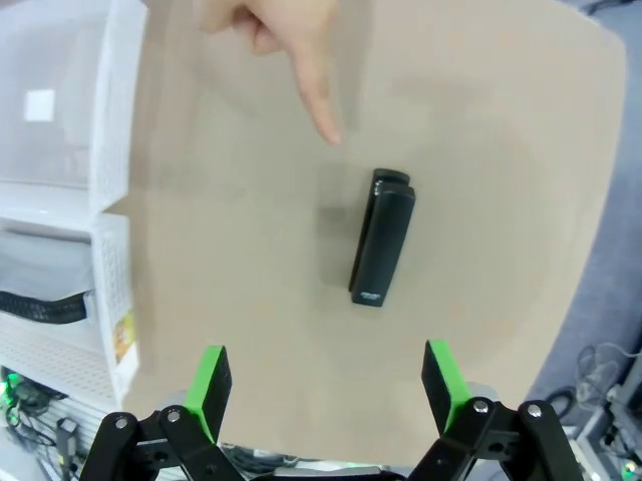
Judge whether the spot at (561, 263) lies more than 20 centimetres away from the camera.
Yes.
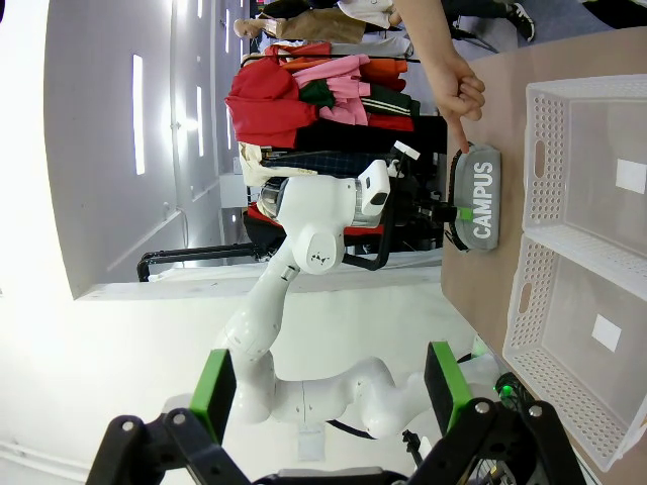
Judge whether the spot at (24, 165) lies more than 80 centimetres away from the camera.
Yes.
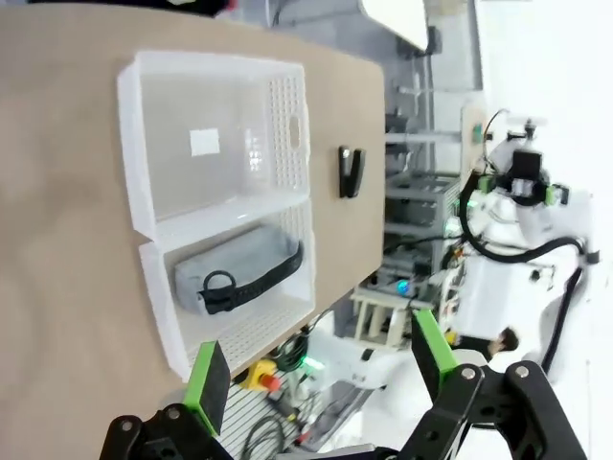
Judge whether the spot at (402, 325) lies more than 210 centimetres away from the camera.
Yes.
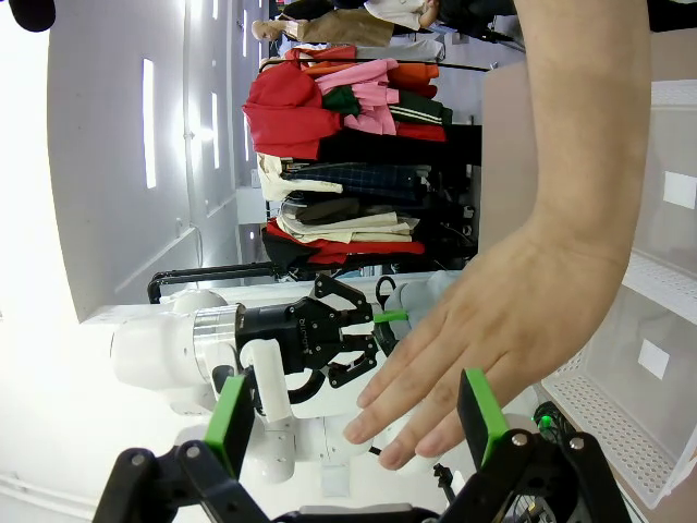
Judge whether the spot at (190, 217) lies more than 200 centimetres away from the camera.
Yes.
